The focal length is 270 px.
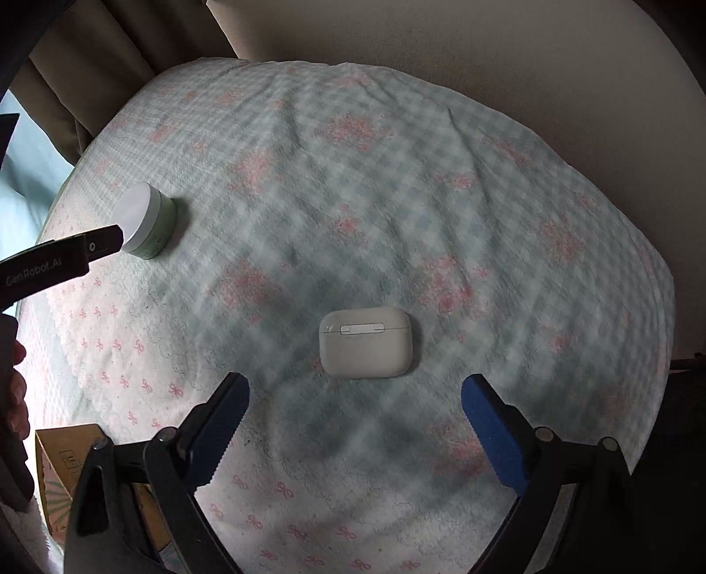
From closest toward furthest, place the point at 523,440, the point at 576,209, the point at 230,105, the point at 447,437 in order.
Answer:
the point at 523,440, the point at 447,437, the point at 576,209, the point at 230,105

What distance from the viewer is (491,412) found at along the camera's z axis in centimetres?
8.1

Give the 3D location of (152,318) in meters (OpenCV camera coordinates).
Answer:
(-0.186, 0.015, 0.198)

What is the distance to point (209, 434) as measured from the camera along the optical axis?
72 millimetres

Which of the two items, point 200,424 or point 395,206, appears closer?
point 200,424

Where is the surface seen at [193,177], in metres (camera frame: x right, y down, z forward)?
(-0.164, -0.127, 0.219)

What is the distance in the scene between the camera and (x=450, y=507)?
0.142 meters

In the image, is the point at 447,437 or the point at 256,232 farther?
the point at 256,232

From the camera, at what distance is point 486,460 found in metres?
0.145

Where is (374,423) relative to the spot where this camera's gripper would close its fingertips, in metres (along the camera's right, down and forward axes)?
(0.012, 0.043, 0.035)

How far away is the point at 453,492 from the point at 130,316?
31.7cm

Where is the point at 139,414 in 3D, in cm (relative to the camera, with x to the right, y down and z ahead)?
(-20.8, 10.9, 18.3)

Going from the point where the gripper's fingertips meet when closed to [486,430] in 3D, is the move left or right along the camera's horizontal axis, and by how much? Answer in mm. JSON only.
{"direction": "right", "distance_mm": 47}

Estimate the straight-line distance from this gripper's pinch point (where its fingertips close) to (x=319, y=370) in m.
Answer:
0.056

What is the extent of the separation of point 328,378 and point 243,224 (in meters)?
0.137

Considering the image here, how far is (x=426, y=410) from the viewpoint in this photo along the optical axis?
0.528ft

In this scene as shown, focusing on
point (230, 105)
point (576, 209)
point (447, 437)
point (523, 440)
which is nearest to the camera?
point (523, 440)

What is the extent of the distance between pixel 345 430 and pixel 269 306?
0.334ft

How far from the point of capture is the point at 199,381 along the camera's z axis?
0.610 ft

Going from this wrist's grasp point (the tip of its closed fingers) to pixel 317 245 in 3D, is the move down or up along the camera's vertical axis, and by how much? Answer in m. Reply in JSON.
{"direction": "up", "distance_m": 0.078}

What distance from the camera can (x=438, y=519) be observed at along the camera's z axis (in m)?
0.142

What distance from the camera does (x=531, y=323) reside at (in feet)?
0.534

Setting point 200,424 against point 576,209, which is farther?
point 576,209

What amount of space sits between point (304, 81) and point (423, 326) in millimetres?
300

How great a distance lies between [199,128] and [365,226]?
9.77 inches

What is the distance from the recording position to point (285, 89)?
9.18 inches

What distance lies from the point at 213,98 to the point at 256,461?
1.373ft
